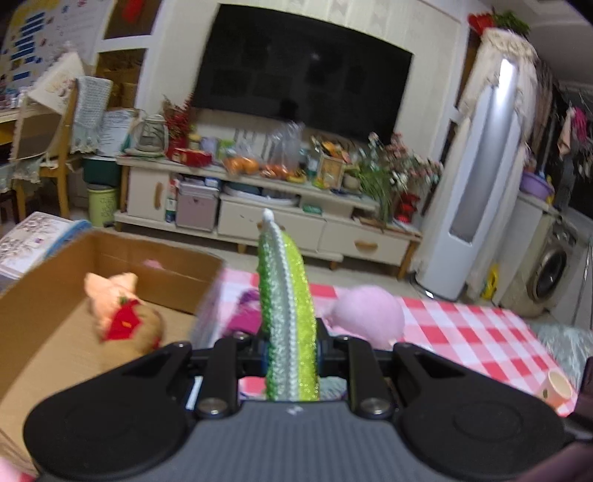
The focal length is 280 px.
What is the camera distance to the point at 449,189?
1.33m

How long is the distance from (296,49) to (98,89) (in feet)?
3.62

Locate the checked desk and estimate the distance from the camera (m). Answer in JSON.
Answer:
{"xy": [463, 334], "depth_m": 0.485}

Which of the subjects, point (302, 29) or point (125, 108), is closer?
point (302, 29)

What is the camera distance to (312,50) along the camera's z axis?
118.9 cm

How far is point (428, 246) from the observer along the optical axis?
1482 millimetres

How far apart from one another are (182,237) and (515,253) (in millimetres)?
2164

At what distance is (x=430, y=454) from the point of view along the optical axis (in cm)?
4.2

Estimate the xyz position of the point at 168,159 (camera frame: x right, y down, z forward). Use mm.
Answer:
(-636, -510, 1224)

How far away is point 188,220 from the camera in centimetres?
130.8

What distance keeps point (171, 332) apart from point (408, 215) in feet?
5.34

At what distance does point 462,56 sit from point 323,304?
6.207 feet

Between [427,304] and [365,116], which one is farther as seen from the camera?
[365,116]

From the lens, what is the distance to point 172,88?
4.122 feet

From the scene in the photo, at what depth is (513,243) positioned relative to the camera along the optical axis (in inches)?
59.30

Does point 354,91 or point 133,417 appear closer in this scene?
point 133,417

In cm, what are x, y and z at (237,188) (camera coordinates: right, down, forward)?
(-28.8, -36.2, 133.9)

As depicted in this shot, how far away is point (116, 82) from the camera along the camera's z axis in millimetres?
1217
